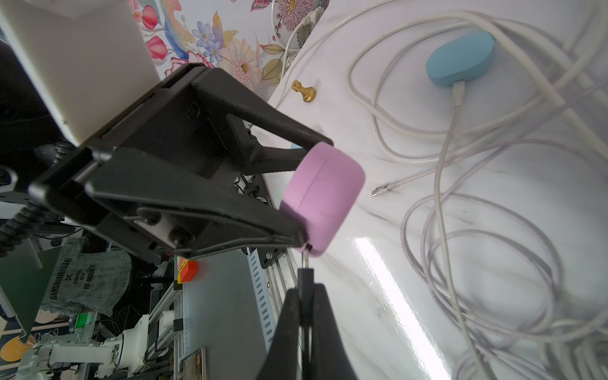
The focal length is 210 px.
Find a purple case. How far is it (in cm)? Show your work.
Position in the image: (323, 193)
Edges: (290, 181), (346, 216)
Size in the image = √((346 - 290)² + (216 - 181)²) = 66 px
Actual size ≈ 2.7 cm
Distance from the camera = focal length × actual size / size in the image = 210 × 2.7 / 66 = 8.6 cm
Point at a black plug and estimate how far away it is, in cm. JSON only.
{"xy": [306, 277], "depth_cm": 8.4}
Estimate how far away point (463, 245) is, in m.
0.208
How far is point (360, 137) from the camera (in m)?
0.323
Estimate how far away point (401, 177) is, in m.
0.266
